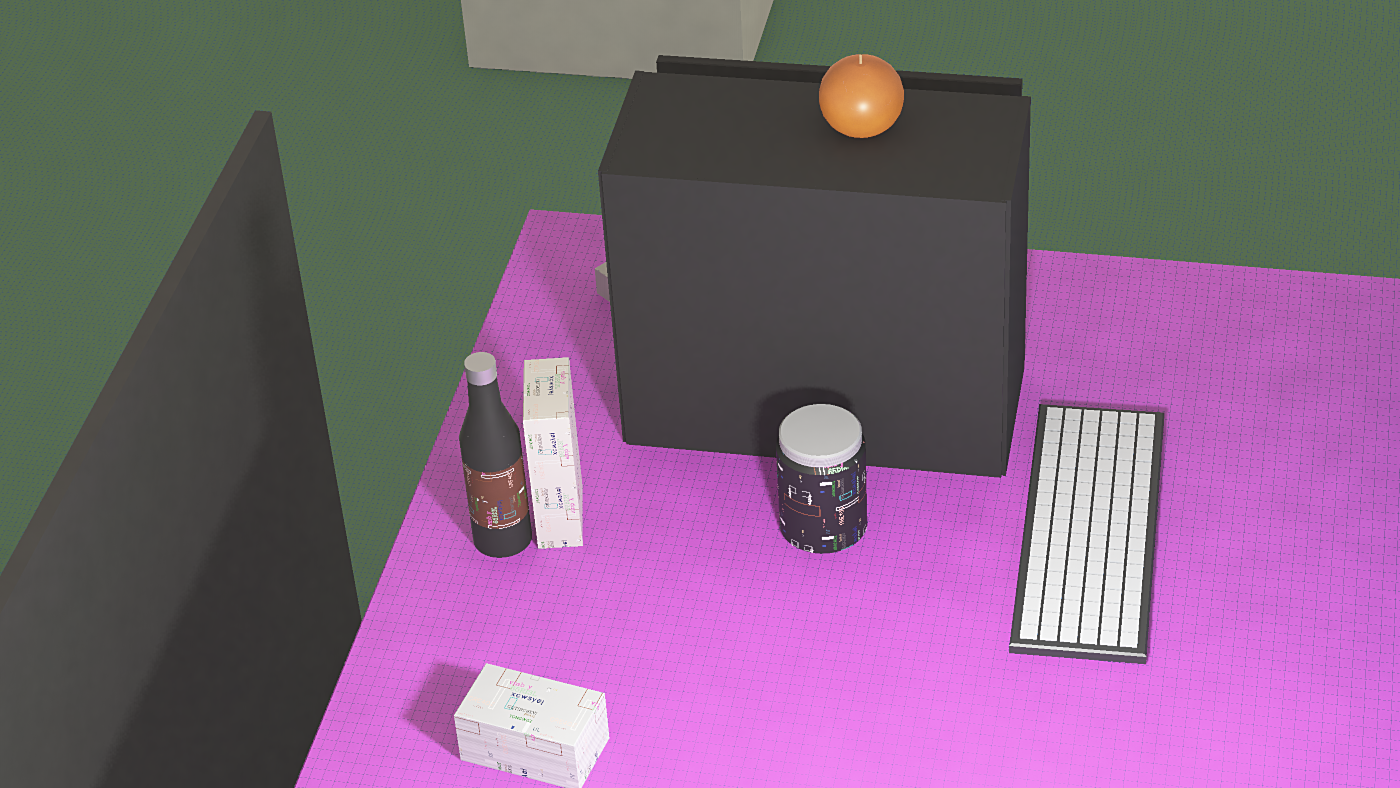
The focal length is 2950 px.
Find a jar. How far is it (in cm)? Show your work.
Location: (821, 479)
Edges: (819, 404), (823, 553)
Apparent size = √((823 - 819)² + (553 - 404)²) = 149 px
Physical size ≈ 14.9 cm
Distance from the camera = focal length × physical size / apparent size = 2950 × 14.9 / 149 = 295.0 cm
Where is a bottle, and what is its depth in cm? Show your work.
Location: (493, 465)
Edges: (462, 458), (521, 451)
Apparent size = √((521 - 462)² + (458 - 451)²) = 59 px
Physical size ≈ 5.8 cm
Distance from the camera = focal length × physical size / apparent size = 2950 × 5.8 / 59 = 290.0 cm
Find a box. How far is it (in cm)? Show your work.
Location: (553, 452)
Edges: (542, 359), (562, 546)
Apparent size = √((562 - 542)² + (546 - 359)²) = 188 px
Physical size ≈ 19.3 cm
Distance from the camera = focal length × physical size / apparent size = 2950 × 19.3 / 188 = 302.8 cm
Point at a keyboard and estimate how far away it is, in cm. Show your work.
Location: (1089, 535)
Edges: (1024, 528), (1154, 538)
Apparent size = √((1154 - 1024)² + (538 - 528)²) = 130 px
Physical size ≈ 12.9 cm
Distance from the camera = focal length × physical size / apparent size = 2950 × 12.9 / 130 = 292.7 cm
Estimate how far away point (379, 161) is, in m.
4.76
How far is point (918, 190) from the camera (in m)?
2.82
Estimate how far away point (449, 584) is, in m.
2.94
